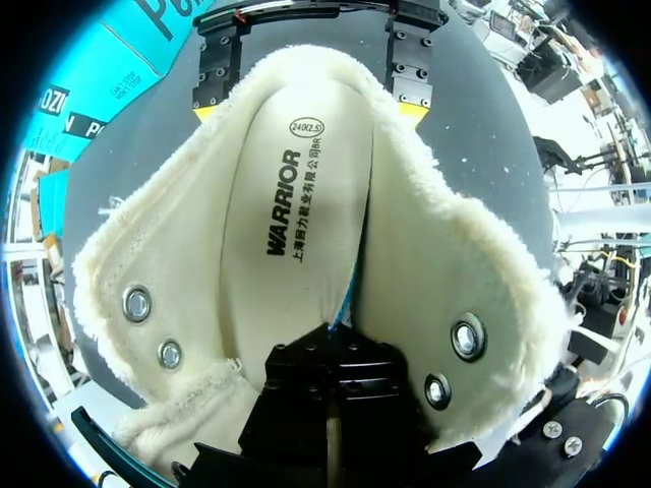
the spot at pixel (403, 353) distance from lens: 6.9 cm
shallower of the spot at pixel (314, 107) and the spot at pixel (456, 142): The spot at pixel (314, 107)
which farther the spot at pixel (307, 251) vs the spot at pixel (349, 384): The spot at pixel (307, 251)
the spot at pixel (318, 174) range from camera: 9.4 cm
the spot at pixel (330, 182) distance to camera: 9.4 cm
